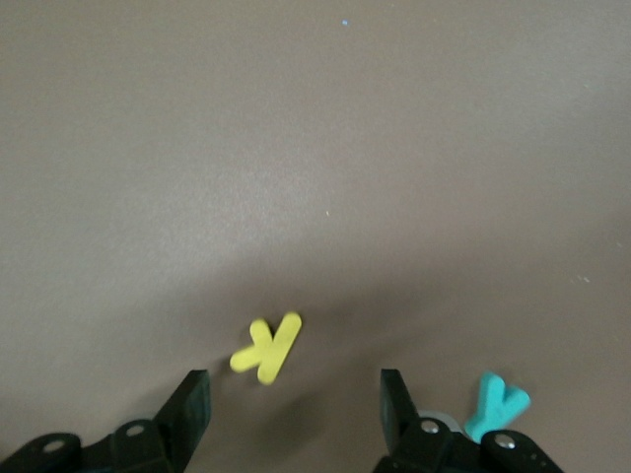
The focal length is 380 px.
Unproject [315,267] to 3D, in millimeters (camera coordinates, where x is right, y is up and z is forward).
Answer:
(-1, -13, 184)

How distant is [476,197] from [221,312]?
139mm

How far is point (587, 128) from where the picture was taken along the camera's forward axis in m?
0.205

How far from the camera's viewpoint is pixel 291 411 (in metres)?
0.180

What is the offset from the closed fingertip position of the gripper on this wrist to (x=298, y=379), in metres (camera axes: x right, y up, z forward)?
(0.001, -0.004, 0.017)

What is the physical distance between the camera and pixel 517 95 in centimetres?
20.1

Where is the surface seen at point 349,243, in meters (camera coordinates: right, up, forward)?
(0.015, -0.001, 0.187)

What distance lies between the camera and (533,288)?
7.77 inches

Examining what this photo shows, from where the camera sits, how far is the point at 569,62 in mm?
206

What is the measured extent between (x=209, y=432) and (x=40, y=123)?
161 millimetres

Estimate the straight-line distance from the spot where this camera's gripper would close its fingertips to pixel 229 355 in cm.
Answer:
3.5

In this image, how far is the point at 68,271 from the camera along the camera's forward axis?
0.171 meters

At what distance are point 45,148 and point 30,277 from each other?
5.9cm

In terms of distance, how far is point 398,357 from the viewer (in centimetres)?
18.7

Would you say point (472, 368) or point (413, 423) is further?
point (472, 368)

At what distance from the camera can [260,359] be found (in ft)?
0.567

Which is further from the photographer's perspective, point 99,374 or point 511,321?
point 511,321

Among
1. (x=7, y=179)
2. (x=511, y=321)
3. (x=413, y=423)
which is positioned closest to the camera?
(x=413, y=423)

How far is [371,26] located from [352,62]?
0.022 meters

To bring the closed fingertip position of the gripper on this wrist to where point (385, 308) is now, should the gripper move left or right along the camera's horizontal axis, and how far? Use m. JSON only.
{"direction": "right", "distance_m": 0.043}

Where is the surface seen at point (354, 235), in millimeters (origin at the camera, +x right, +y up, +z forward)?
(18, 3, 187)

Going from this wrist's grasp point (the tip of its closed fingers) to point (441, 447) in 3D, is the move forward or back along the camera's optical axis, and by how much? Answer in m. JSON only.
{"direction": "back", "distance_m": 0.064}

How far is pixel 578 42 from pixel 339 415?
23.4 centimetres

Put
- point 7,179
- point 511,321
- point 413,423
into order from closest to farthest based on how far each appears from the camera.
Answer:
point 413,423
point 7,179
point 511,321

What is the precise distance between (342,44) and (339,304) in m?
0.130

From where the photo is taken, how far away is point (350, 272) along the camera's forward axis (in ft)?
0.610
